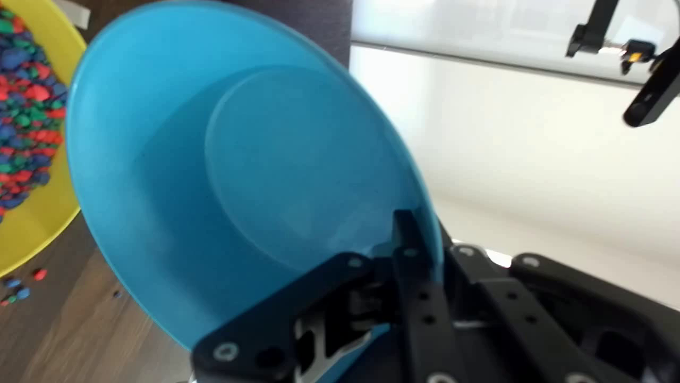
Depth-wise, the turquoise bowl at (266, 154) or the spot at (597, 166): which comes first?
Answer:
The turquoise bowl at (266, 154)
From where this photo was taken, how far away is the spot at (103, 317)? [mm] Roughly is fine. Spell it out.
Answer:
Three hundred seventy-four millimetres
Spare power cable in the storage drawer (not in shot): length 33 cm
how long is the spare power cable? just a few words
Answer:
33 cm
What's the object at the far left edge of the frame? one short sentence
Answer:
It's a yellow bowl or plate holding small red, green and blue pieces.
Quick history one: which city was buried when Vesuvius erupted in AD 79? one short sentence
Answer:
Pompeii was buried by the eruption of Vesuvius in AD 79.
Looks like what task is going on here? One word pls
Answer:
Pouring
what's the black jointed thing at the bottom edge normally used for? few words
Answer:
Gripping and holding objects
